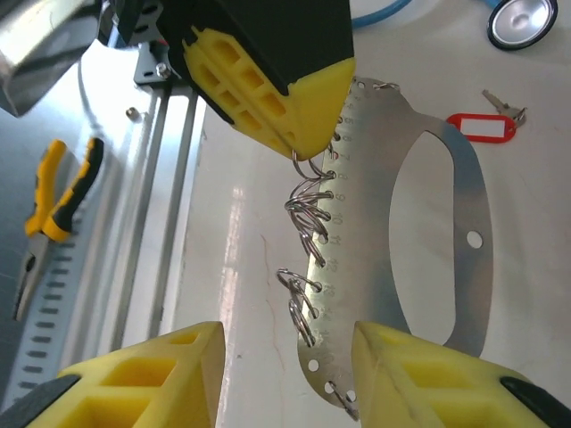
Of pixel [561, 310] and pixel [380, 176], the more distant from the viewpoint is pixel [561, 310].
The range from the camera to the red-tagged key seen at [482, 127] is 262mm.
The 3D distance between pixel [437, 365] and the red-tagged key seen at [482, 127] comes to 245mm.
Looking at pixel [355, 33] and pixel [531, 28], what sits nearer the lens is pixel [531, 28].
Of pixel [437, 365] and pixel [188, 115], the lower depth value goes to pixel [437, 365].
Straight-line distance, pixel [561, 310] to pixel [355, 33]: 270mm.
The camera sees pixel [365, 381] at a depth of 80mm.
